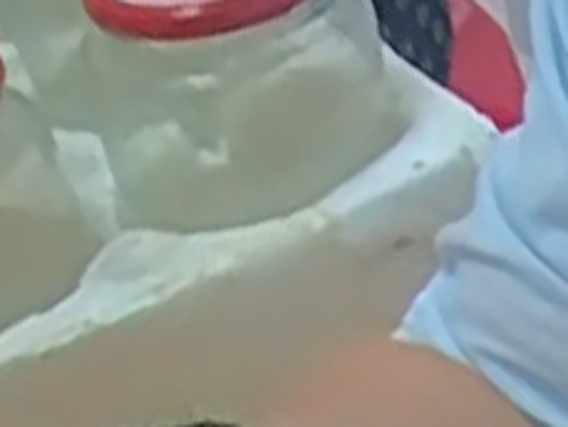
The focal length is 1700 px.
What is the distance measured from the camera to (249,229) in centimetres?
46.1

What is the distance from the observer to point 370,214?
462 millimetres

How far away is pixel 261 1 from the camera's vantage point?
450mm

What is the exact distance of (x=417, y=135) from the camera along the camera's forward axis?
477 millimetres

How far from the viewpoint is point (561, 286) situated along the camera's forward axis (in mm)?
304

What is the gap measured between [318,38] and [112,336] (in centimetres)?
9.9

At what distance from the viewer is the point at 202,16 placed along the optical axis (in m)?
0.449

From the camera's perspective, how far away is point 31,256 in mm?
548

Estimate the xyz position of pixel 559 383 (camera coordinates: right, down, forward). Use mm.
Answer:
(51, 31, 309)

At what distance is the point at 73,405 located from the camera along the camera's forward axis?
0.440 metres

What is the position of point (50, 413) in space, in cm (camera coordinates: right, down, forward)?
(-5.9, 5.1, 43.8)

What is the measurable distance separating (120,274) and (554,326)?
179 mm

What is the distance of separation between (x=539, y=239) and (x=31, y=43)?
0.306m

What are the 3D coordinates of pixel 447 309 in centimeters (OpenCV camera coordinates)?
(3.3, 1.9, 34.4)

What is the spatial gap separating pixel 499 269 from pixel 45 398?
0.161 meters

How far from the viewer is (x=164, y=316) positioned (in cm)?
44.9

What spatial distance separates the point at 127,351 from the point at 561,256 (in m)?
0.172
